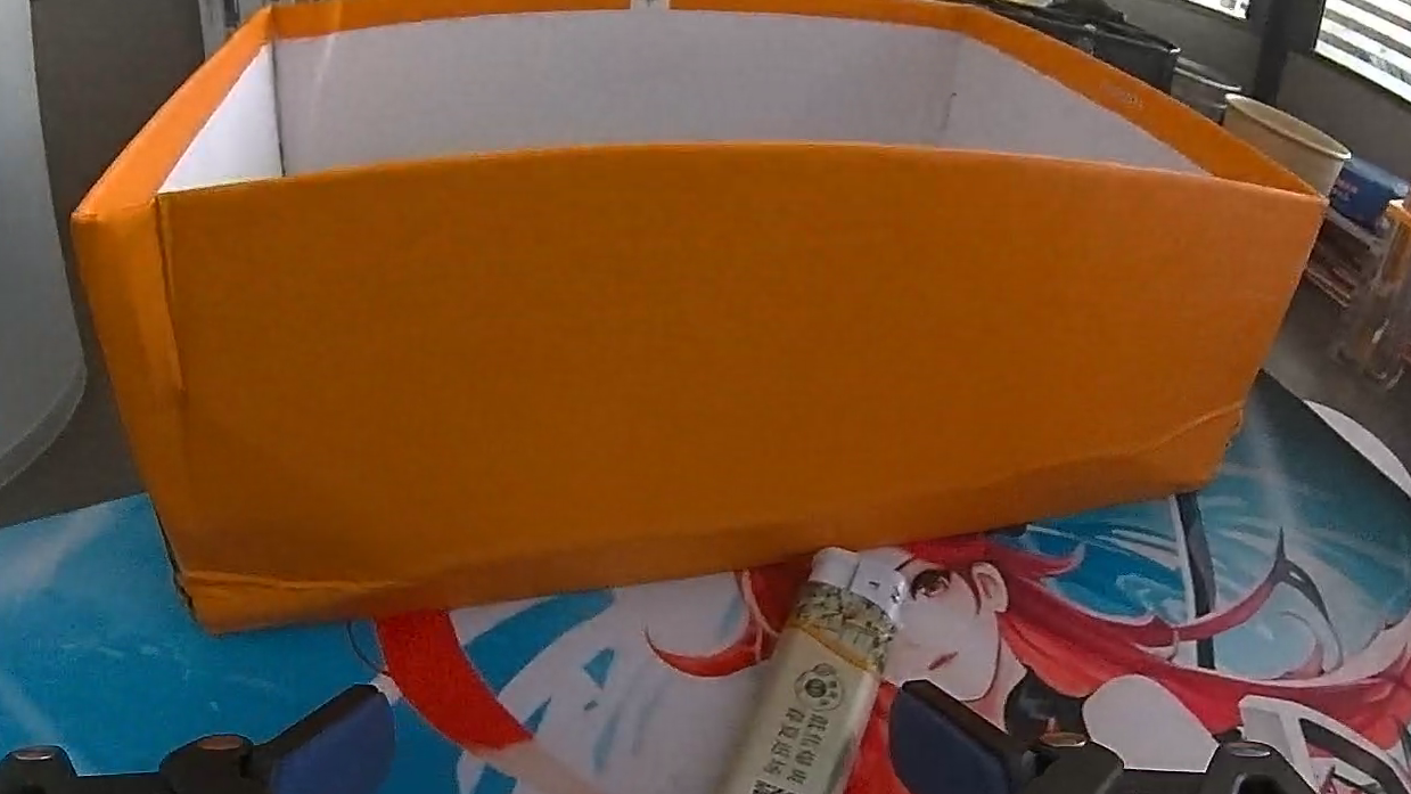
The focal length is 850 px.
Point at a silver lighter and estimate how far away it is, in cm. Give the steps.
Location: (809, 717)
Edges: (762, 688), (863, 733)
Size in pixels = sqrt((863 - 762)**2 + (733 - 688)**2) = 111 px
Physical size ~ 2.2 cm
Depth = focal length * physical size / size in pixels = 850 * 2.2 / 111 = 16.8 cm
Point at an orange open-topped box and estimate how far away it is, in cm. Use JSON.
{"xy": [712, 341], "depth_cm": 14.9}
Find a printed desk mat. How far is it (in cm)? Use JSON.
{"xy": [17, 648], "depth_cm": 16.5}
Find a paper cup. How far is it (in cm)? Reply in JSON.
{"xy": [1293, 141], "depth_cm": 29.7}
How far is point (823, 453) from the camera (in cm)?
17.4
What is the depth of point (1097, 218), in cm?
14.8
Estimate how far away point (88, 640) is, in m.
0.17
